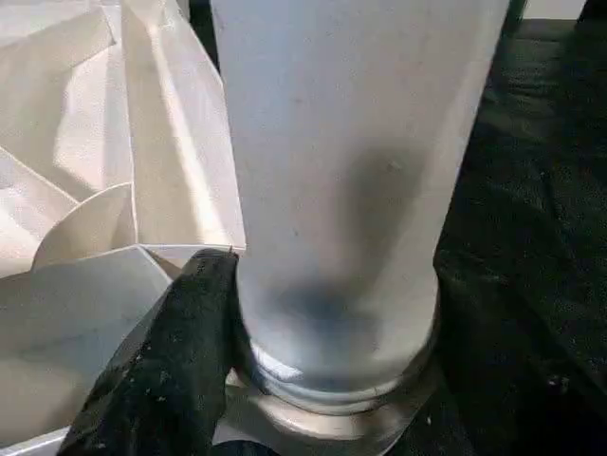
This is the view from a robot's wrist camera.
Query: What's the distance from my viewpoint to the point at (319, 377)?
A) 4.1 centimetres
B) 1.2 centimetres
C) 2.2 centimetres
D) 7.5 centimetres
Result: D) 7.5 centimetres
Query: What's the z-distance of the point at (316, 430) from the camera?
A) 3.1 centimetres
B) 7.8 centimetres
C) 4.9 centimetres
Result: B) 7.8 centimetres
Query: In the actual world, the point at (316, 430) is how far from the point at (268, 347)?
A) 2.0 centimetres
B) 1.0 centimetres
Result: A) 2.0 centimetres
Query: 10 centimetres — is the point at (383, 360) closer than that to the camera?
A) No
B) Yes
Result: B) Yes
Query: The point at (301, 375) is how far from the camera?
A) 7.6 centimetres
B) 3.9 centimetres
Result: A) 7.6 centimetres
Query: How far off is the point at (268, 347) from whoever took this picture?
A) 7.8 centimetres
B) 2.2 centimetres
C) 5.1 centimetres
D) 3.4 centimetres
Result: A) 7.8 centimetres
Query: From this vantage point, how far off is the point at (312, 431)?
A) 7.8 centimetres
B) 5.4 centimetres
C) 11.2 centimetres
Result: A) 7.8 centimetres
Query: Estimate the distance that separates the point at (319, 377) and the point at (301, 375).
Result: 0.4 centimetres
